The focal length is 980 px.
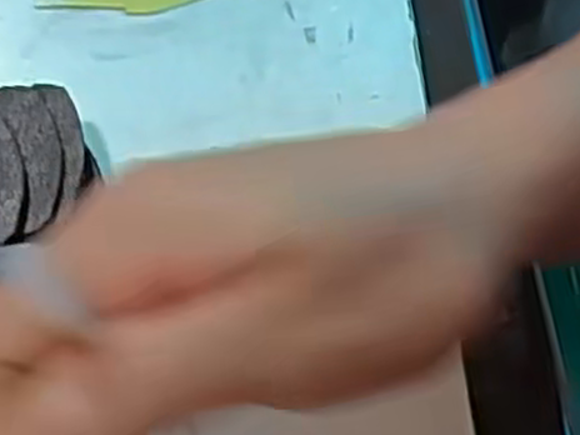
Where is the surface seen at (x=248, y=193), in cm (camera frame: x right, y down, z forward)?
(-0.8, -0.5, 18.8)

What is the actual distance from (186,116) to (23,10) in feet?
0.344

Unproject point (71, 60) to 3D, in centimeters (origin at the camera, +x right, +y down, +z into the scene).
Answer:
(-9.3, -6.6, 40.7)

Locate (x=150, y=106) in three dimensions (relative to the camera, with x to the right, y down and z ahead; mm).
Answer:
(-56, -44, 387)

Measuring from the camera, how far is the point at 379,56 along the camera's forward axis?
1.353ft

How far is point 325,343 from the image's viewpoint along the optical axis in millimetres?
181

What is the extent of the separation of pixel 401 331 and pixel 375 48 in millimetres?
248

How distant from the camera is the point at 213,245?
0.180 metres

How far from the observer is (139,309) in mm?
180

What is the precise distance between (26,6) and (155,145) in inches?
4.23

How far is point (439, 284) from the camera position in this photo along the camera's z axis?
19.3cm

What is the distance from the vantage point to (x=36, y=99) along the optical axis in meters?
0.351

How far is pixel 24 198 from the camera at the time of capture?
318 millimetres

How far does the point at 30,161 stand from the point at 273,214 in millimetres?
169

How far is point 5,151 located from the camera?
330 millimetres

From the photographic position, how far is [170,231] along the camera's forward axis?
7.16 inches
